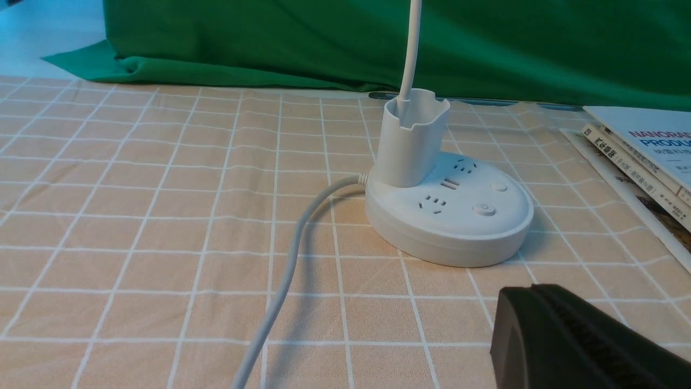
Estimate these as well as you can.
**Tell me how far into the scene point (x=312, y=101) sits, measured from the camera. Roughly is fine. Reply in plain English.**
Its depth is about 59 cm.

**Where in the image can you see a button? Write "can't see it" for anything that's not in the picture.**
(x=483, y=209)

**Depth to the pen cup, please. Roughly is fine. Reply in plain English. Write "can't see it" for anything that's not in the picture.**
About 36 cm.

